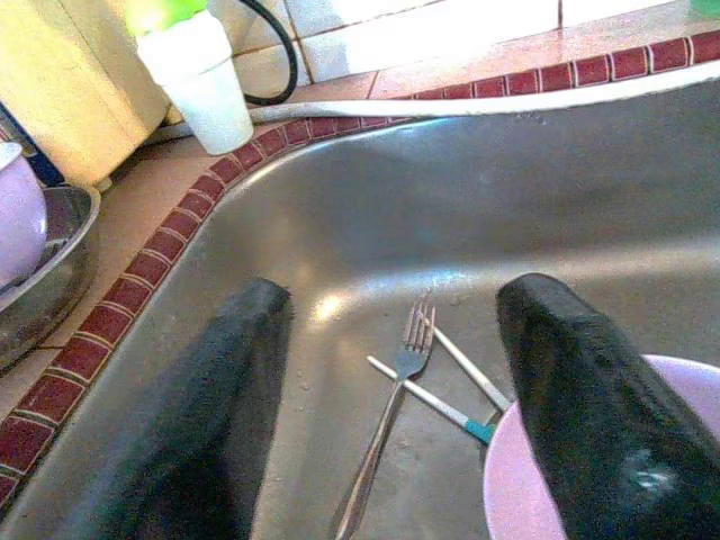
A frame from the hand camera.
Q1. Need the camera-distance difference: the steel fork at x=387, y=410 minus the spot at x=489, y=523. (Unit: cm) A rough figure will do.
A1. Approximately 12 cm

Q2. Does the camera see the spot at x=146, y=234 at a greater distance than the spot at x=432, y=182? True or false?
A2. False

Q3. How far does the steel fork at x=387, y=410 sit from the spot at x=505, y=90, in cm? A rough figure will do.
A3. Approximately 22 cm

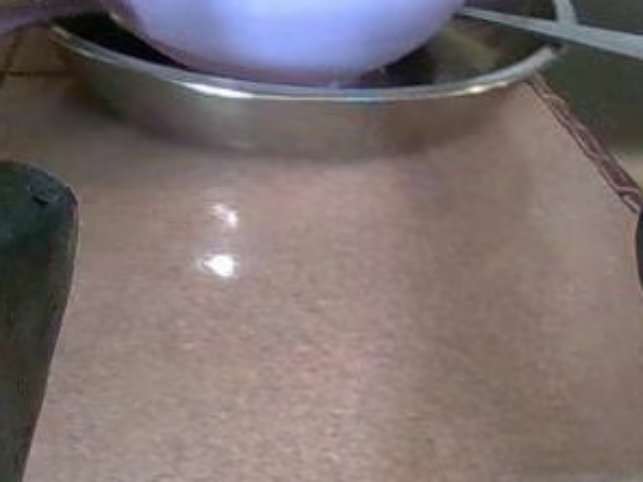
Q4. Need the camera-distance difference: the spot at x=387, y=66 minus the spot at x=439, y=296. (Unit: cm) A rough figure will do.
A4. Approximately 7 cm

Q5. Does the camera see the spot at x=424, y=200 at a greater distance than the spot at x=109, y=272? True or false?
A5. True

Q6. How far does the spot at x=439, y=296 sit from the spot at x=109, y=272, in cm? A rough figure will do.
A6. Approximately 8 cm

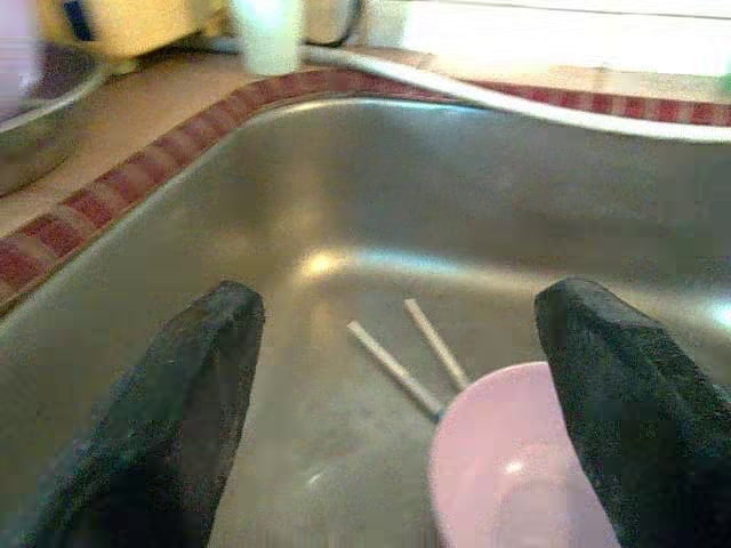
Q7. Does the camera see the spot at x=501, y=262 at a greater distance than the spot at x=216, y=449? True or false?
A7. True

Q8. How far does the spot at x=242, y=31 sit from the spot at x=501, y=262, in cm? A rough figure will do.
A8. Approximately 24 cm

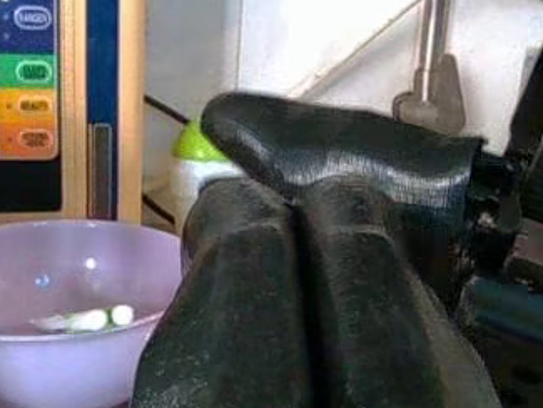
Q9. Does the camera see the purple bowl at x=17, y=313 at a greater distance than the spot at x=502, y=365? True or false?
A9. True

Q10. How far does the spot at x=502, y=365 sit from the purple bowl at x=17, y=313, in cm? A rough figure will do.
A10. Approximately 28 cm

